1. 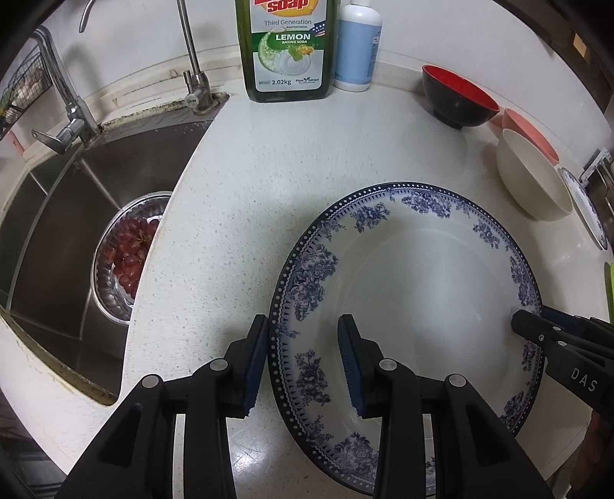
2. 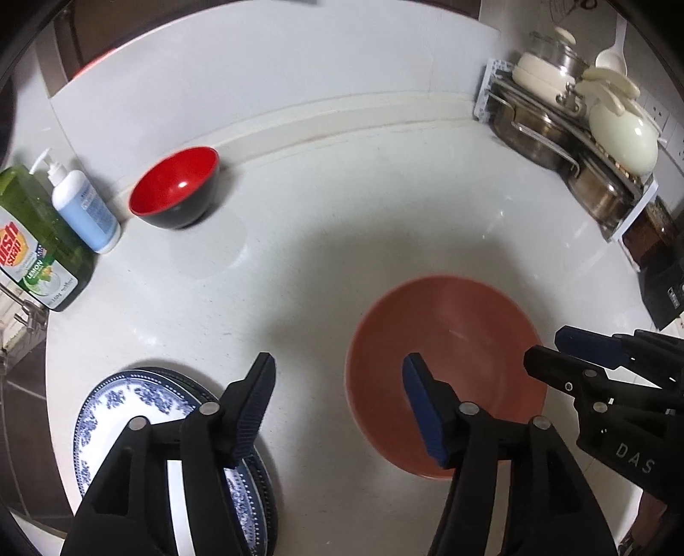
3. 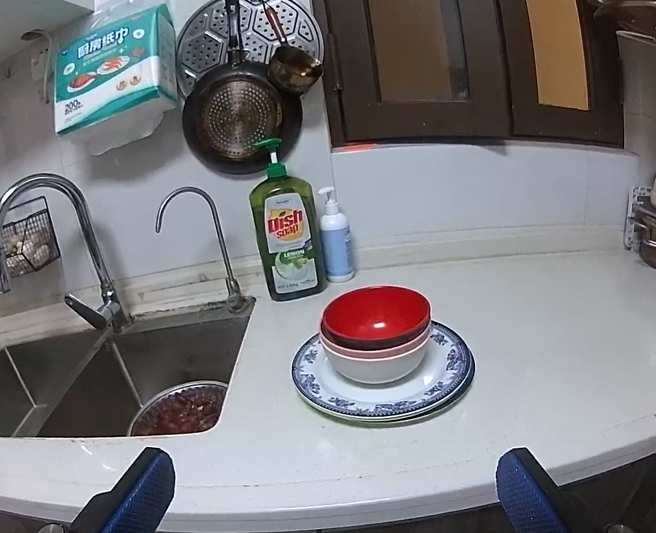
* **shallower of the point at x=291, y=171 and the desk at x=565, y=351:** desk at x=565, y=351
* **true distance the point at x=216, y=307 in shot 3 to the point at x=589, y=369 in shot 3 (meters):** 0.649
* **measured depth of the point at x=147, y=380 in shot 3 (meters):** 0.753
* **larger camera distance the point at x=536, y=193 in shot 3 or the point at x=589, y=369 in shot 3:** point at x=536, y=193 in shot 3
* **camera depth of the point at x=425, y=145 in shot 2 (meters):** 0.352
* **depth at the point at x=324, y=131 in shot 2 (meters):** 0.345
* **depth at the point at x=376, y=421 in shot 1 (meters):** 0.096
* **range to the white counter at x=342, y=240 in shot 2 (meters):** 0.255
